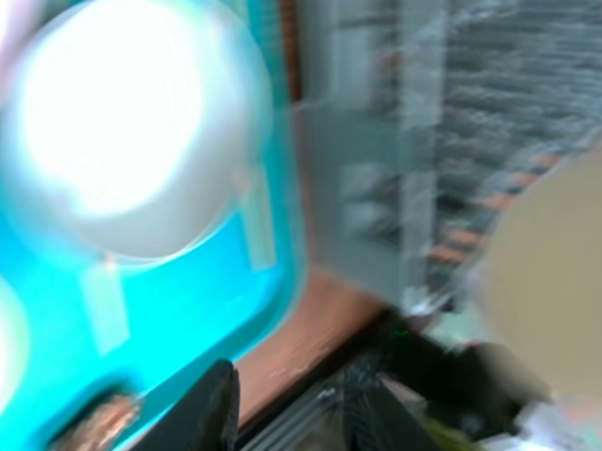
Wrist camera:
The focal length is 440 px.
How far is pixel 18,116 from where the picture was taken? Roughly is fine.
18 centimetres

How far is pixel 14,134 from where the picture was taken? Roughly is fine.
19 centimetres

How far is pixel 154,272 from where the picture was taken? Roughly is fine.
28 centimetres

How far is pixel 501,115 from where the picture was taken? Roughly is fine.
42 centimetres

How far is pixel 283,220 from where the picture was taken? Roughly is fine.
34 centimetres

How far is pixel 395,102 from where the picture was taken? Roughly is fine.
24 centimetres

